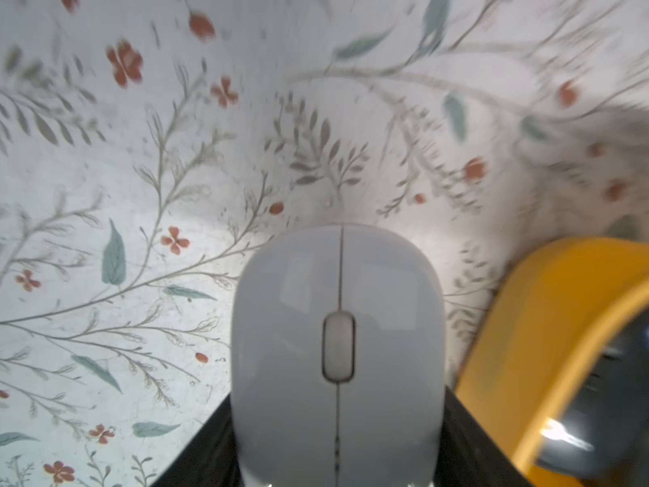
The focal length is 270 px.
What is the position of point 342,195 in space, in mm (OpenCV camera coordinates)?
(10, -23, 141)

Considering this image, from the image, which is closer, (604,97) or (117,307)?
(604,97)

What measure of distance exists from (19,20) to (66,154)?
0.176ft

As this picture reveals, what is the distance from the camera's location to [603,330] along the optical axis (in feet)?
0.281

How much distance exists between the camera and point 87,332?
0.543ft

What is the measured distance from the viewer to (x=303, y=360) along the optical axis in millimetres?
64

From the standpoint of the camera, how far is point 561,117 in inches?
5.07

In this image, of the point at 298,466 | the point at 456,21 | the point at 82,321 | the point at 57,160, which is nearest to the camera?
the point at 298,466

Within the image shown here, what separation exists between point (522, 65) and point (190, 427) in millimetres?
268

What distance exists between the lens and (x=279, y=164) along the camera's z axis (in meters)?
0.138

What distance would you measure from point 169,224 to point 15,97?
85mm

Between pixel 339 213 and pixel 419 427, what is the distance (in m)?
0.097

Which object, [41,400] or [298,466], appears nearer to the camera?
[298,466]

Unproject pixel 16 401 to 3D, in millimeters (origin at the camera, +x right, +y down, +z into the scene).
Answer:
(-193, 93, 179)

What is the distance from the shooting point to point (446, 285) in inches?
5.95

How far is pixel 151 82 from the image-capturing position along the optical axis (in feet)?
0.429

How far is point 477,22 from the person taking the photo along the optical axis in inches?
4.73

